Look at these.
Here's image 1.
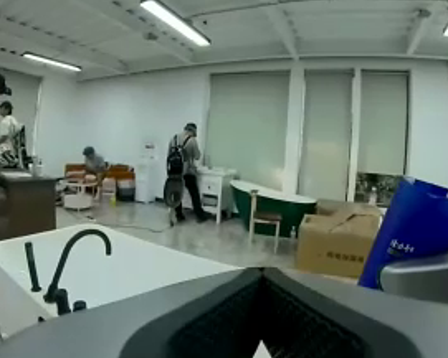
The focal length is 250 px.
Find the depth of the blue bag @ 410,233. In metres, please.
0.15
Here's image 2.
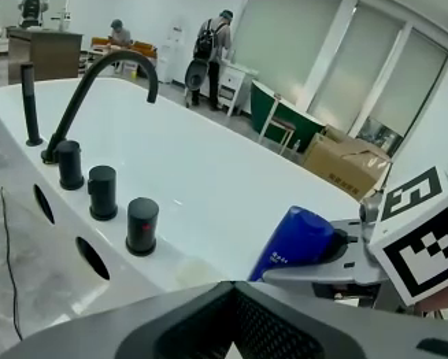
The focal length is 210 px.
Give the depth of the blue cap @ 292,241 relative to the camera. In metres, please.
0.19
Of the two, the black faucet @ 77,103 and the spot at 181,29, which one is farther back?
spot at 181,29
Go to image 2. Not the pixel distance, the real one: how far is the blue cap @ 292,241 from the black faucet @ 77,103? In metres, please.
0.47
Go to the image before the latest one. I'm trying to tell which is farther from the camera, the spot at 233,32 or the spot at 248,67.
spot at 248,67
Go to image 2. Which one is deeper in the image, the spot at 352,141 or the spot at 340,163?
spot at 352,141
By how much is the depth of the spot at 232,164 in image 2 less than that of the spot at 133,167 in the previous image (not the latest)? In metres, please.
4.50
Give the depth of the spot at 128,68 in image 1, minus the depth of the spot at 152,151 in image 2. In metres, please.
4.08
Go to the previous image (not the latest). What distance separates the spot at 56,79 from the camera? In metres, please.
6.00
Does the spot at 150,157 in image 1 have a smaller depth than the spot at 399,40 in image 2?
no
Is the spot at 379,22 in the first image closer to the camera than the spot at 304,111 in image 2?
yes
